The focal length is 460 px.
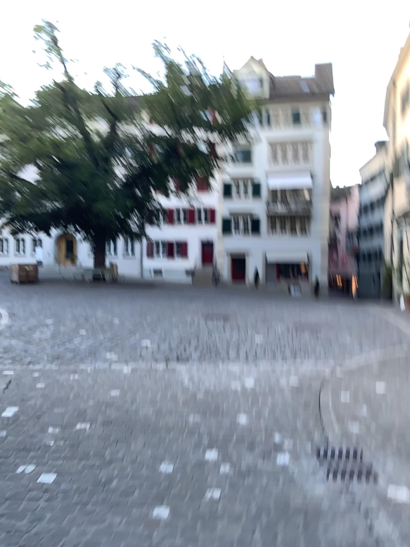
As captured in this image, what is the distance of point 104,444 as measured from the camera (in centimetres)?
329

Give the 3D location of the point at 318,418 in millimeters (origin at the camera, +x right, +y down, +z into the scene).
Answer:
(965, 1279, 3855)

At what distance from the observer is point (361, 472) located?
9.70 feet

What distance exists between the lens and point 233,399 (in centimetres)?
431

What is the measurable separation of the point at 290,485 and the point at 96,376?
110 inches

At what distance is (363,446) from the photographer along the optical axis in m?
3.33

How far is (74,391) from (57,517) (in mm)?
2150

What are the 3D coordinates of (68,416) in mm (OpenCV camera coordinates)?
(-1132, 1242, 3797)

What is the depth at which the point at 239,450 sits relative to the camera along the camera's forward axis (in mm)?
3248

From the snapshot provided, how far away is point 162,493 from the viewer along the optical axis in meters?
2.64

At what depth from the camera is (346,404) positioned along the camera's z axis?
13.6ft

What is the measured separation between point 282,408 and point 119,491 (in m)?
1.87

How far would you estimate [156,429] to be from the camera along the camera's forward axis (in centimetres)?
359

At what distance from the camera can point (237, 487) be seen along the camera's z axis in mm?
2736

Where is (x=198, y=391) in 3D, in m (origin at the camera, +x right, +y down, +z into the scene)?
(-0.06, 1.23, 4.55)
